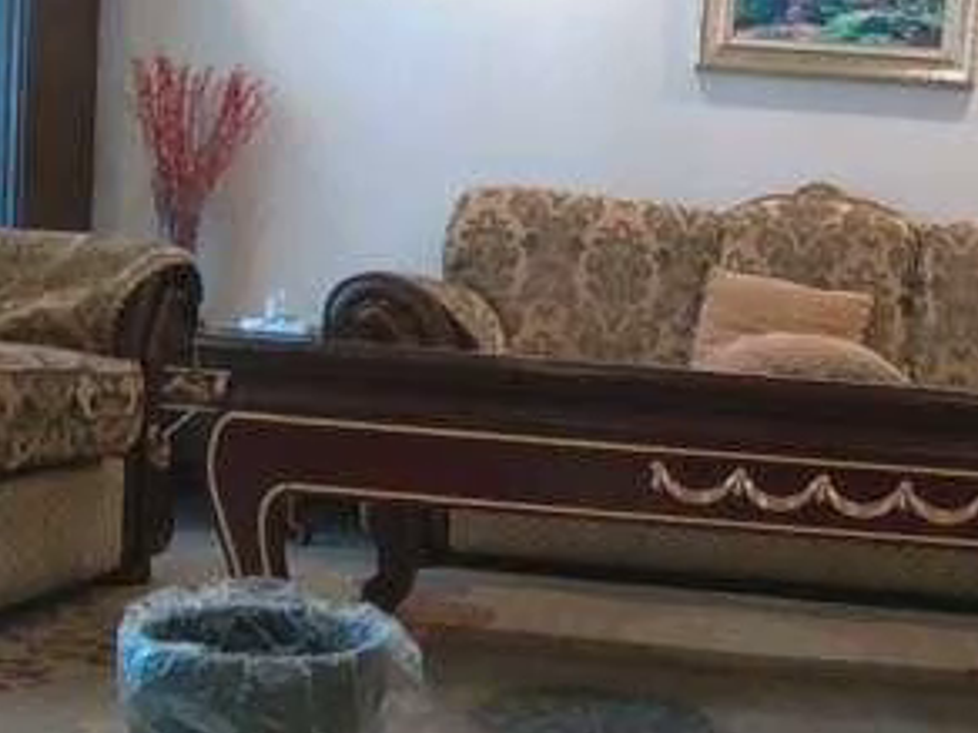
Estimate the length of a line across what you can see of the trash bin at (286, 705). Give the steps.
Actual size ≈ 22.3 cm
Edge pixels: (120, 702), (391, 707)
Apparent size = √((391 − 120)² + (707 − 702)²) = 271 px
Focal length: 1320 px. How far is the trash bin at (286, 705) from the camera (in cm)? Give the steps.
Depth = focal length × actual size / apparent size = 1320 × 22.3 / 271 = 108.6 cm
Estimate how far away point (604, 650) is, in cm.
233.0
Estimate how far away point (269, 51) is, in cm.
390.7
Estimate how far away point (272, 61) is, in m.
3.909
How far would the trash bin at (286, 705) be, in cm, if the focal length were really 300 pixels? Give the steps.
Depth = focal length × actual size / apparent size = 300 × 22.3 / 271 = 24.7 cm
